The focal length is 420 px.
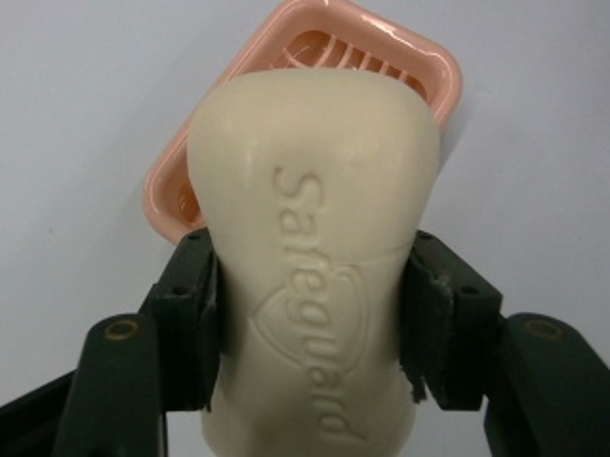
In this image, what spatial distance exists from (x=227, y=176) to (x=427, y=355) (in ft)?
0.160

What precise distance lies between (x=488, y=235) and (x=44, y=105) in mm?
229

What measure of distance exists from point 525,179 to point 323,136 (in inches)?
6.04

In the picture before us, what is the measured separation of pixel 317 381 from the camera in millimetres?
78

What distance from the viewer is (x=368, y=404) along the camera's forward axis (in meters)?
0.081

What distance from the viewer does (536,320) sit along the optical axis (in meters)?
0.072

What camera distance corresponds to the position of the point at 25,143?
0.671 ft

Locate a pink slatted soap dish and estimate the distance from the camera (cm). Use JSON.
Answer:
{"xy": [403, 59], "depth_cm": 17.2}

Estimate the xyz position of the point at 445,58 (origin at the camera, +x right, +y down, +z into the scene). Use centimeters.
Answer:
(5.3, -6.5, 16.2)

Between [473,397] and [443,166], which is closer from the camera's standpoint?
[473,397]

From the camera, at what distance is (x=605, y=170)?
0.189 metres

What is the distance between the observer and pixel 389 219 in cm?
7.4

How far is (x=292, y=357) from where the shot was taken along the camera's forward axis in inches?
3.05

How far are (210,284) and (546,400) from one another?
2.20 inches

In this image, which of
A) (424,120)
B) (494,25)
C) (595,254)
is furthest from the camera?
(494,25)

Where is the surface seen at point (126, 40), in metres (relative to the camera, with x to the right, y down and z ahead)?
(-0.097, -0.102, 0.217)

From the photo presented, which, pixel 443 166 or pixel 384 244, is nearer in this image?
pixel 384 244

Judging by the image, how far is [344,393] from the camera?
79mm
